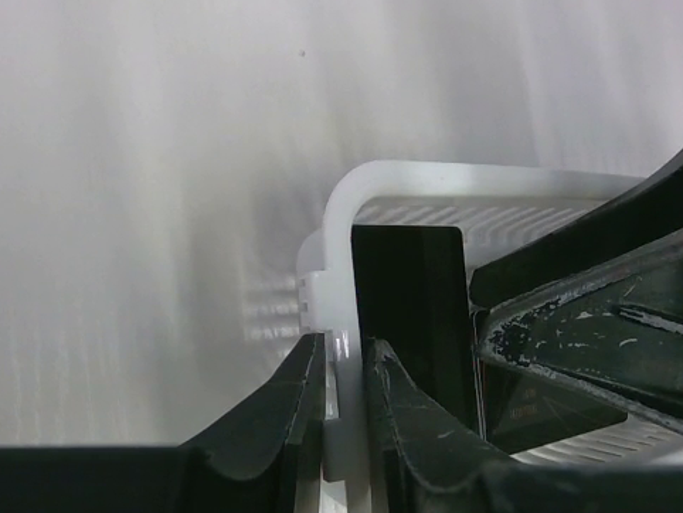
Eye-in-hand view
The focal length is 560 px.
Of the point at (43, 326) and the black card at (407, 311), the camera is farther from the black card at (407, 311).
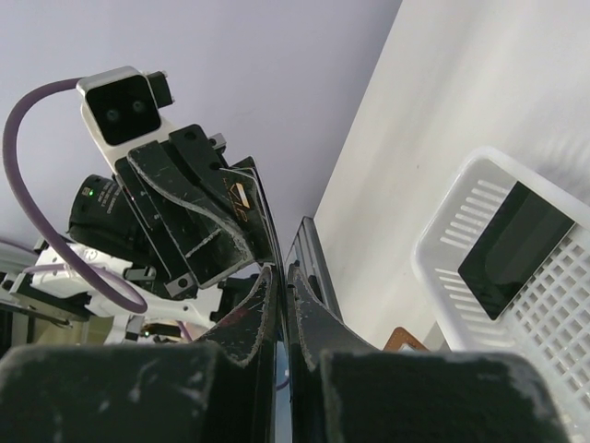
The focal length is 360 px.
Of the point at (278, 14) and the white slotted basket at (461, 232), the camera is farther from the point at (278, 14).
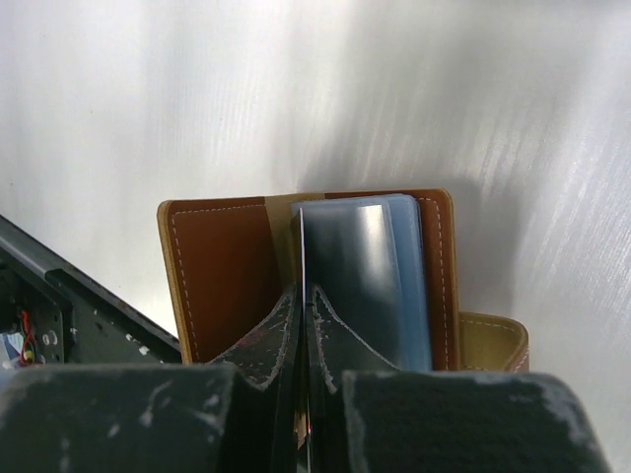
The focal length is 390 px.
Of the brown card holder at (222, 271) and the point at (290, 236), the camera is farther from the point at (290, 236).
